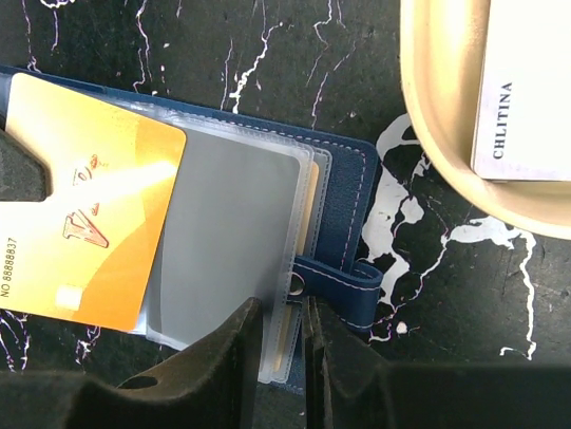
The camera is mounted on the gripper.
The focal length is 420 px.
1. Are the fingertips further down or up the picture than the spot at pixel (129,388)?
up
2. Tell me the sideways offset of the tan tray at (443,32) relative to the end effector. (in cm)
right 4.5 cm
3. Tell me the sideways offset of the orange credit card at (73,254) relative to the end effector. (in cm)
left 7.6 cm
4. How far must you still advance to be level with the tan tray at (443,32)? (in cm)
3.1 cm
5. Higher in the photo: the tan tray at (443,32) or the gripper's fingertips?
the tan tray at (443,32)
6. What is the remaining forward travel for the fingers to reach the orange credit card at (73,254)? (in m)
0.016 m
